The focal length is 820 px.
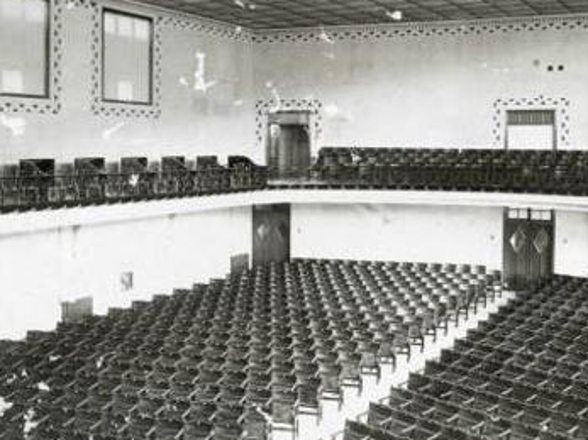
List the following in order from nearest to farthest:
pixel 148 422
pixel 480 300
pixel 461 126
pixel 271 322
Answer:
pixel 148 422 → pixel 271 322 → pixel 480 300 → pixel 461 126

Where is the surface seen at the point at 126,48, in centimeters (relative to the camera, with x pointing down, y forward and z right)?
(-421, 2059, -408)

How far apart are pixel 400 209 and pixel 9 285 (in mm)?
11130

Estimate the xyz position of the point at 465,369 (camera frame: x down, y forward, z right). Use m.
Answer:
(2.37, 12.65, 2.70)

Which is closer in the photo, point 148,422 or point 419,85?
point 148,422

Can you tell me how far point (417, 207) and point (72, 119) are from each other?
385 inches

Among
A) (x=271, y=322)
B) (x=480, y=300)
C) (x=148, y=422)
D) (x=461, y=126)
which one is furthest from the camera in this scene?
(x=461, y=126)

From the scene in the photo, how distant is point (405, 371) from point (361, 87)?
11.9 m

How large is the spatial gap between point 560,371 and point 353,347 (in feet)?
12.2

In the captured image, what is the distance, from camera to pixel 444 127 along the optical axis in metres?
23.1

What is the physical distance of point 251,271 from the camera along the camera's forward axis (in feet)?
73.7

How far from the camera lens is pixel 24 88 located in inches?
704

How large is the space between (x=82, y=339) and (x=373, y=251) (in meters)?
10.8

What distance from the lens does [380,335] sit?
15.1 m

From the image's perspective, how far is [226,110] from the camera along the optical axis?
24370 mm

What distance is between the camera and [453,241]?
23.0m

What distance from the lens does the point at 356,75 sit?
2428 centimetres

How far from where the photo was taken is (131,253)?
20.1 meters

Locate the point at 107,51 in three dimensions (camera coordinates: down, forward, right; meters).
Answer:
(-4.01, 20.04, -4.41)

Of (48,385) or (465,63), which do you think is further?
(465,63)

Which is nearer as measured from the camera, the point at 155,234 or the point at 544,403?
the point at 544,403

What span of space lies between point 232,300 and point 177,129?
19.6 feet

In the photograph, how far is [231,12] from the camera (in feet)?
72.4
